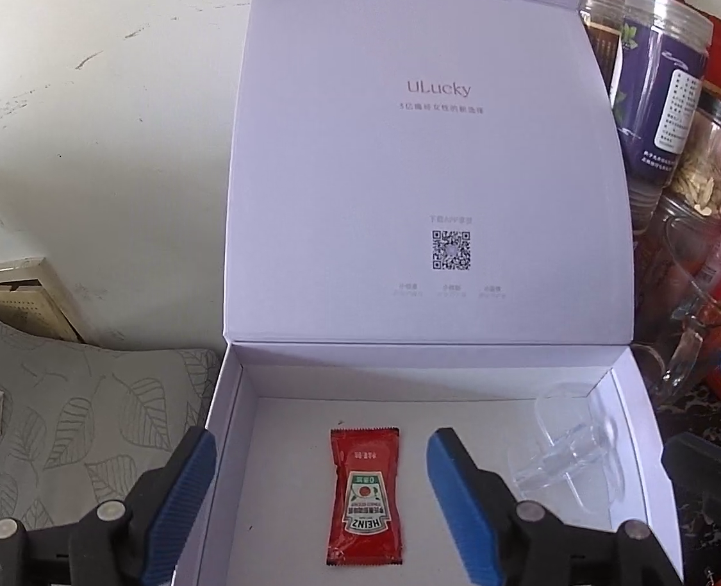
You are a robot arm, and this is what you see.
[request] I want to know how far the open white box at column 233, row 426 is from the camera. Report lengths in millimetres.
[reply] 185 mm
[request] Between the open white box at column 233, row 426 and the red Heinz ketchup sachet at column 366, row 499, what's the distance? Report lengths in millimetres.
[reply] 77 mm
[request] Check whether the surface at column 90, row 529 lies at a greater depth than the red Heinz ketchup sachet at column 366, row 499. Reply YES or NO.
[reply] NO
